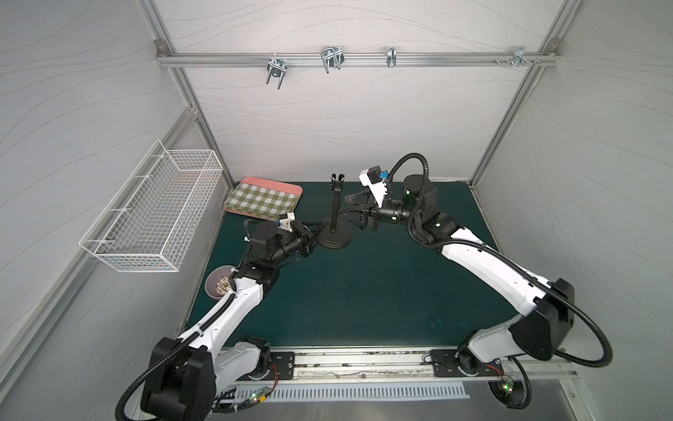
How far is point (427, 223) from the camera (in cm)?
57.8
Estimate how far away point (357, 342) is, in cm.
79.9
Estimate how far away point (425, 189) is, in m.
0.540
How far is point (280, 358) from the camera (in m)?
0.772
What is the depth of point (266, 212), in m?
1.121
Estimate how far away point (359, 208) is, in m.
0.611
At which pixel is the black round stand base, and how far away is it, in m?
(330, 240), 0.724 m
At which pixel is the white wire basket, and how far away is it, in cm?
(154, 220), 70.4 cm
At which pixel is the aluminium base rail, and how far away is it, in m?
(309, 367), 0.768 m
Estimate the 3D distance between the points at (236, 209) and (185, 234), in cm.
51.1
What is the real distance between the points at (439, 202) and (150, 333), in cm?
115.7
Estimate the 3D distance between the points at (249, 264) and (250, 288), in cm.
9.2
